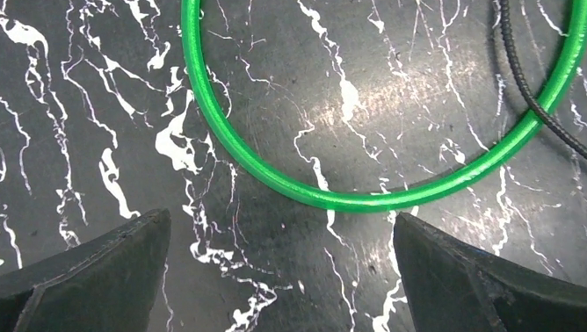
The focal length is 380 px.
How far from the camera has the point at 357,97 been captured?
260 millimetres

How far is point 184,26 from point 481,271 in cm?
24.0

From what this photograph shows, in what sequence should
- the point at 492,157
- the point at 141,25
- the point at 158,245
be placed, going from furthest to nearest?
1. the point at 141,25
2. the point at 492,157
3. the point at 158,245

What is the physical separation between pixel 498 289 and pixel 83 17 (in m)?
0.304

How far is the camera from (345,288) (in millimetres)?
264

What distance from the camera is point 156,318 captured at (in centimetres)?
27.2

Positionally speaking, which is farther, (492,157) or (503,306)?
(492,157)

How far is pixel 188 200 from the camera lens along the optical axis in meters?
0.269

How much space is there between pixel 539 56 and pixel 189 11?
23.5cm

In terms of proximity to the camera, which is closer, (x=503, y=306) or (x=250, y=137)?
(x=503, y=306)

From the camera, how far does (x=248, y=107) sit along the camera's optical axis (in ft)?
0.869

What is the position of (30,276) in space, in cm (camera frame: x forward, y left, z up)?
(8.1, 5.8, -2.4)

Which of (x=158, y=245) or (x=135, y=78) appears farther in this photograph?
(x=135, y=78)

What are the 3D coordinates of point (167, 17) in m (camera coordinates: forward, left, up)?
(0.267, 0.089, 0.105)

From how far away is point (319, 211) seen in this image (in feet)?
0.864

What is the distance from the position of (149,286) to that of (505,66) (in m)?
0.252

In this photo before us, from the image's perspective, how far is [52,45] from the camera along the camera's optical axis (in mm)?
272

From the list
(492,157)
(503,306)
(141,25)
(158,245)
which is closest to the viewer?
(503,306)

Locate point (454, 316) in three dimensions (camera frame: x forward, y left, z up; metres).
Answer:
(0.096, -0.041, -0.039)

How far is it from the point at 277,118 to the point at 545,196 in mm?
187

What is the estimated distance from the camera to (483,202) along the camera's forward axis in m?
0.257

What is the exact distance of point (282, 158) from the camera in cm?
26.4

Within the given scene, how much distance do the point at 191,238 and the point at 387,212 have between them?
0.458ft
